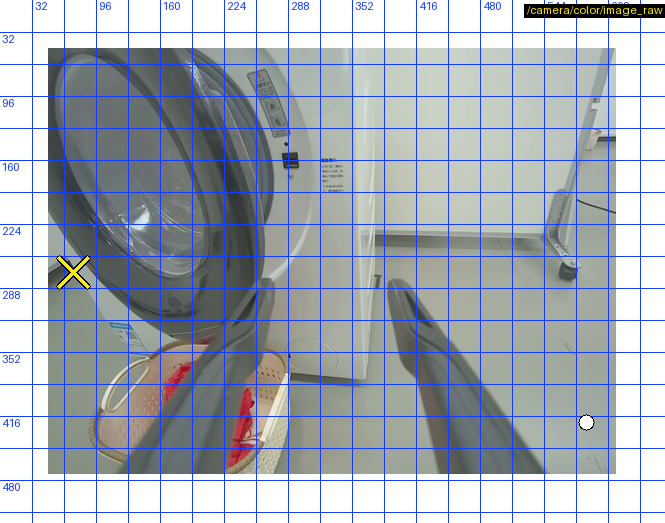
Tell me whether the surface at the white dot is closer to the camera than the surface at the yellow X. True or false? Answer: True
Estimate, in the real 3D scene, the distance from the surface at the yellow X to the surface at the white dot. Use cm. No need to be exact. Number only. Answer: 166
